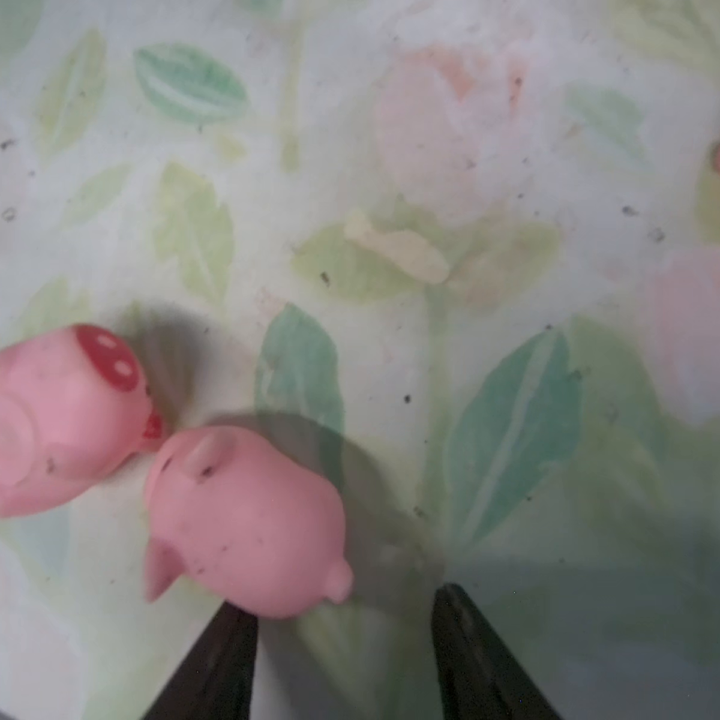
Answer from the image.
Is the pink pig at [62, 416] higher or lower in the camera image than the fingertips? higher
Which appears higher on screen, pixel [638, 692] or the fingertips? the fingertips
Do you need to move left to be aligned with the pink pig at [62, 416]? yes
